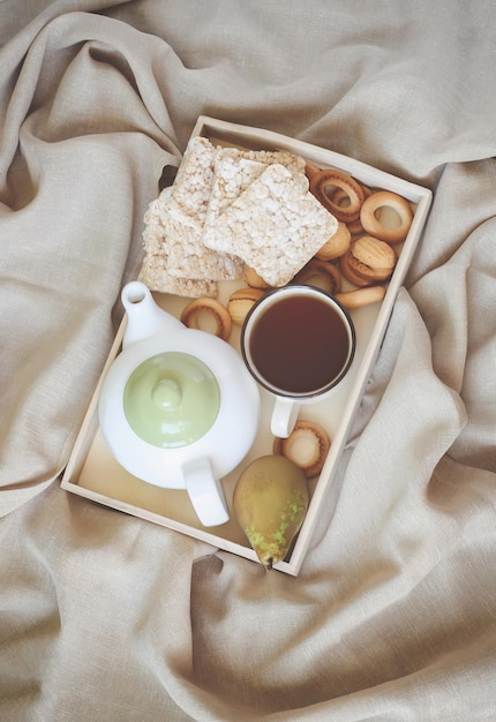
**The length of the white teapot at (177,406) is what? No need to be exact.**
21 cm

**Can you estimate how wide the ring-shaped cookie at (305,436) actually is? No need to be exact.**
5 cm

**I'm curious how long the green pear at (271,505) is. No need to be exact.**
9 cm

